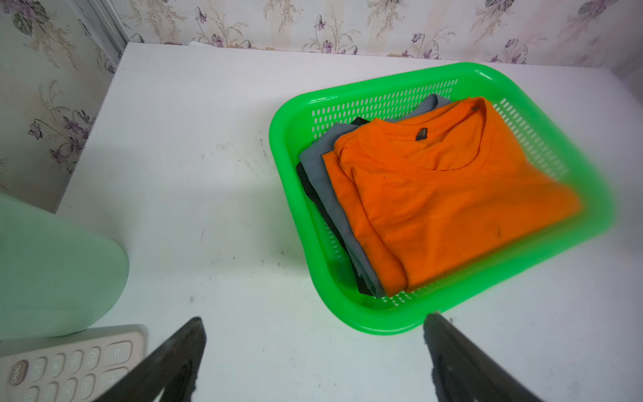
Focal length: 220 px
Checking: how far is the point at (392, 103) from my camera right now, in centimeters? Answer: It's about 33.4 centimeters away.
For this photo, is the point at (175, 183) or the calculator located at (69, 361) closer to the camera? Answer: The calculator located at (69, 361) is in front.
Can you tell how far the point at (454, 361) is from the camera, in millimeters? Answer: Somewhere near 77 millimeters.
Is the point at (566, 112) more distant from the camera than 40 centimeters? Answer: yes
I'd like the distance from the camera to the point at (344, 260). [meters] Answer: 0.296 meters from the camera.
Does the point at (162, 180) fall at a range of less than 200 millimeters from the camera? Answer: no
